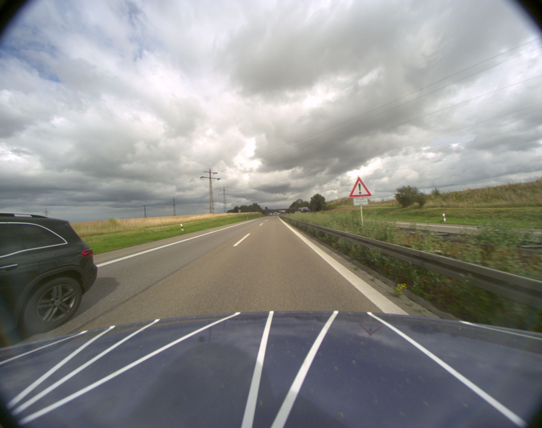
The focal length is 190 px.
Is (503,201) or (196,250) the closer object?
(196,250)

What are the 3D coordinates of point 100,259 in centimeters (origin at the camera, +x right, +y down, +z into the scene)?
(-308, 78, 343)

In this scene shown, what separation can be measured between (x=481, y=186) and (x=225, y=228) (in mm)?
37064

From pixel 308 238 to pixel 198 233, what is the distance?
37.4 ft

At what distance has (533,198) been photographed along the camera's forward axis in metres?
18.5

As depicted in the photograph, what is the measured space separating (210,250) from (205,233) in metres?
9.31

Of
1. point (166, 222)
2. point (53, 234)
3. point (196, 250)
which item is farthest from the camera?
point (166, 222)

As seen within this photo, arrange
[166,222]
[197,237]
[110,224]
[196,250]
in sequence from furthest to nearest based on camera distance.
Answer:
[166,222] → [110,224] → [197,237] → [196,250]

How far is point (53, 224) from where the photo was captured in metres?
3.05

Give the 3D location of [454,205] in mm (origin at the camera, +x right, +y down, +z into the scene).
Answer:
(22231, -1326, 23211)

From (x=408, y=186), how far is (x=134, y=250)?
35.7m

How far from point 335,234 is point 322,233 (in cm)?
228

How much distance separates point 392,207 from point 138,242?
36.4 metres

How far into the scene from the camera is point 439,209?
2328 cm

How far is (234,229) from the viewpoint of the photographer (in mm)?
20976

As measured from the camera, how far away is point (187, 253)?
8668 millimetres

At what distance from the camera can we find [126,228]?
1834 cm

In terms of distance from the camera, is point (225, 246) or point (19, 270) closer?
point (19, 270)

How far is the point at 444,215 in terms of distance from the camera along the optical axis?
2149 cm

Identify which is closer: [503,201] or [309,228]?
[309,228]

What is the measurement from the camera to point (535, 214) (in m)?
14.4

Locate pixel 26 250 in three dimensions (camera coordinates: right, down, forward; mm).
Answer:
(-3304, 461, 2558)

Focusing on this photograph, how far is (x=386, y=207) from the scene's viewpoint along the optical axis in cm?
3576
